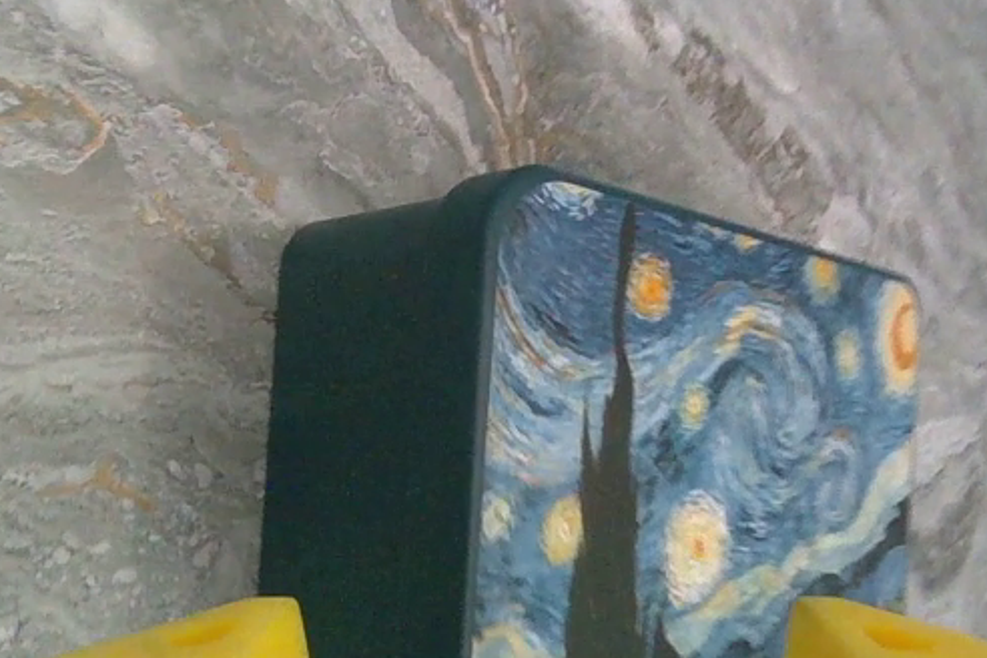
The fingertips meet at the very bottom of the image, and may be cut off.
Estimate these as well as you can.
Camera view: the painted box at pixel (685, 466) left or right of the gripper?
Right.

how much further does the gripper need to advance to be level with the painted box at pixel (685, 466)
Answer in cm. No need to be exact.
6 cm.

